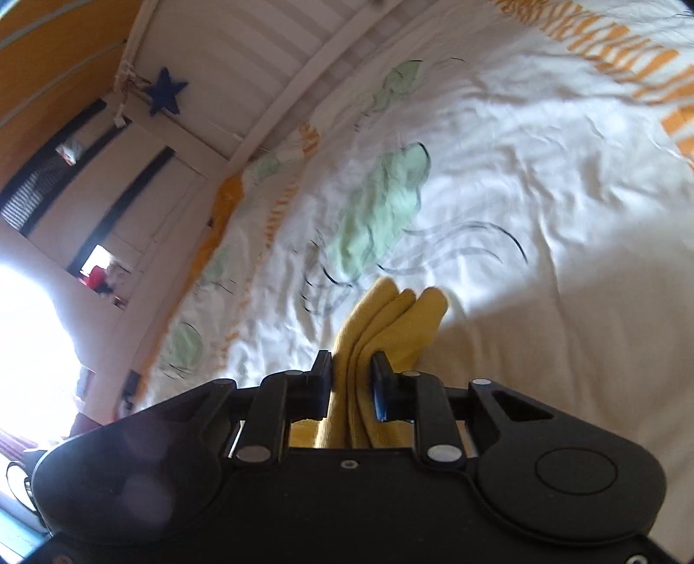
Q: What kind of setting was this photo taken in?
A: It looks like a bedroom, with a bed covered in patterned white bedding.
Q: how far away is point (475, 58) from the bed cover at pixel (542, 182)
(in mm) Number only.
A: 413
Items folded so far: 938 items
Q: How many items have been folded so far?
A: So far, 938 items have been folded.
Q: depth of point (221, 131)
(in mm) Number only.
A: 1250
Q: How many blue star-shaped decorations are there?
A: One
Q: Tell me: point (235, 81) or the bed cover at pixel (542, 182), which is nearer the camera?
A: bed cover at pixel (542, 182)
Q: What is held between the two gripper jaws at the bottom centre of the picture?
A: A folded piece of mustard-yellow fabric
